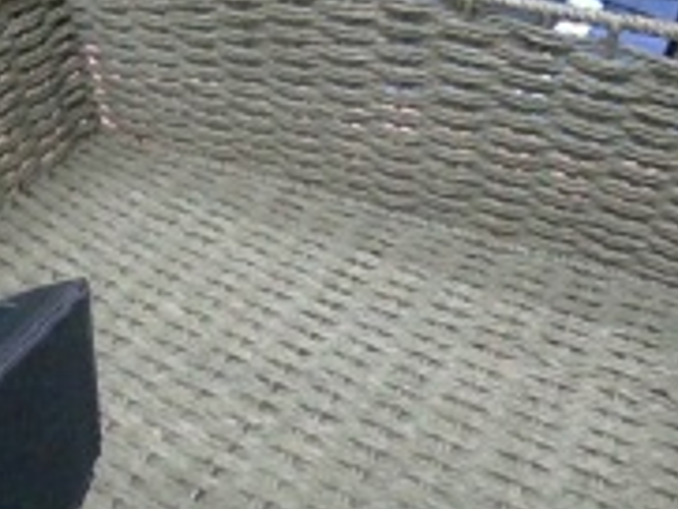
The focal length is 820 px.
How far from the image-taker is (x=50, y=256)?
0.39 metres

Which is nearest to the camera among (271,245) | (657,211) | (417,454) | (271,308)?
(417,454)

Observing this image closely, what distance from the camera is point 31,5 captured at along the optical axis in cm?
39.2

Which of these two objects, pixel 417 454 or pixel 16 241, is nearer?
pixel 417 454

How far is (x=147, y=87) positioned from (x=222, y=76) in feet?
0.17

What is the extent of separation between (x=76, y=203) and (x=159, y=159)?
0.05 m

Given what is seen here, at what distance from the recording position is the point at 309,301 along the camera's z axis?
36.3 centimetres

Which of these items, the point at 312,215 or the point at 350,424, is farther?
the point at 312,215

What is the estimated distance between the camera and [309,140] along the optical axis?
1.290 feet

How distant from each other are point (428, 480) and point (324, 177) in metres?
0.17

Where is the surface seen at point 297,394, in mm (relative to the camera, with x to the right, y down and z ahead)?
(-16, 56, 322)

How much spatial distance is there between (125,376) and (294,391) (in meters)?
0.07

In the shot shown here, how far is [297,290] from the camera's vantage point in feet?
1.21

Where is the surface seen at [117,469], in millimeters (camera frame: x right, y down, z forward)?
(-82, 80, 298)

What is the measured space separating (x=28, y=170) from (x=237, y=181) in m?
0.11

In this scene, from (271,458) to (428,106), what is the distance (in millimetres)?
161

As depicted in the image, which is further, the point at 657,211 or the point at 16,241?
the point at 16,241

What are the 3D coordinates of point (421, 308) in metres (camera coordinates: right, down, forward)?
(0.036, 0.024, 0.355)

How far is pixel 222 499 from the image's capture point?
0.943 ft

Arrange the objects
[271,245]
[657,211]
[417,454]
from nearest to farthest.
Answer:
[417,454], [657,211], [271,245]

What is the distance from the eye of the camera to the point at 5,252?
390mm

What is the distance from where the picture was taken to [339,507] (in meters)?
0.28

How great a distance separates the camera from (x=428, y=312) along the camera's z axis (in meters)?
0.35
